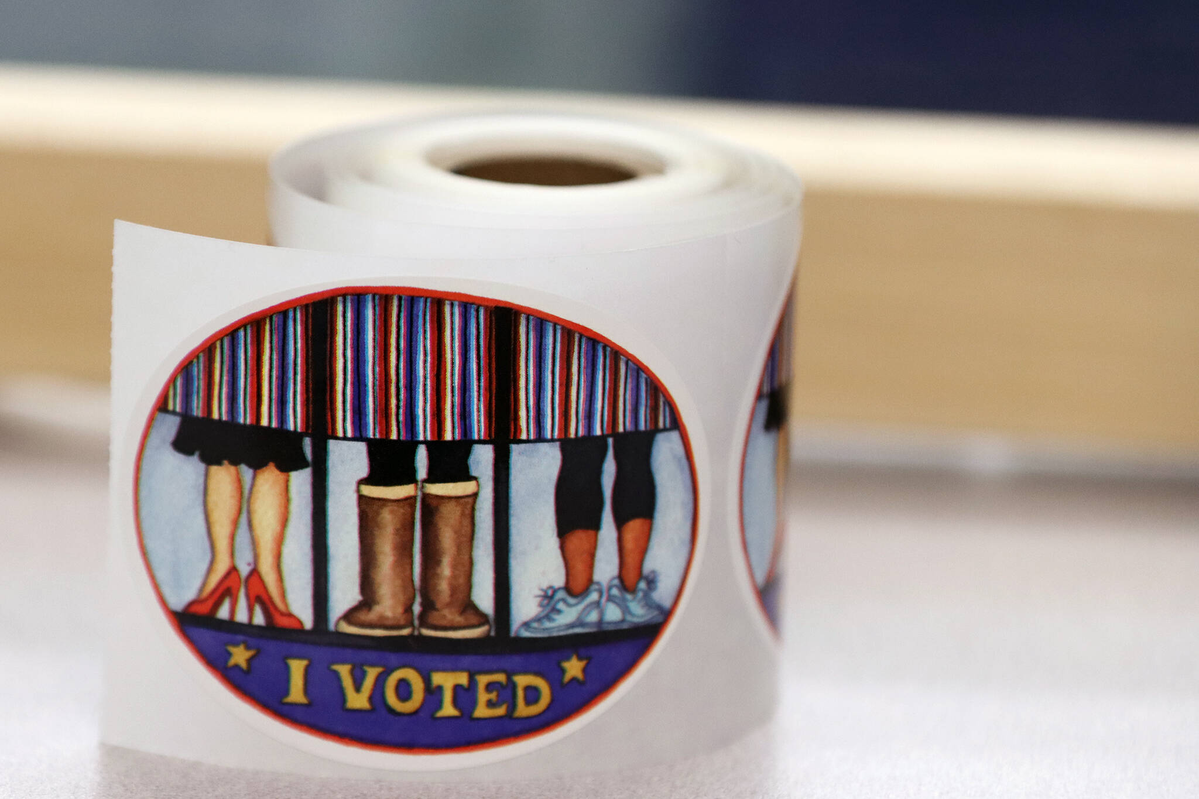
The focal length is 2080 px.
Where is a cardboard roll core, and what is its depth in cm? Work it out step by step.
Location: (545, 170)
Opposite edges: (450, 170), (637, 172)
Size in pixels = sqrt((637 - 450)^2 + (172 - 170)^2) = 187 px
Real size: about 2.5 cm
Distance = focal length * real size / size in pixels = 2080 * 2.5 / 187 = 27.8 cm
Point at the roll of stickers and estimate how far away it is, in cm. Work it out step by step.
Location: (458, 458)
Opposite edges: (108, 688), (798, 227)
Size in pixels = sqrt((798 - 108)^2 + (688 - 227)^2) = 830 px
Real size: about 9.6 cm
Distance = focal length * real size / size in pixels = 2080 * 9.6 / 830 = 24.1 cm
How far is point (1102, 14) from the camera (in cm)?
36.6
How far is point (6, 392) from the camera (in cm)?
35.5
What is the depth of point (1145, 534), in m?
0.324
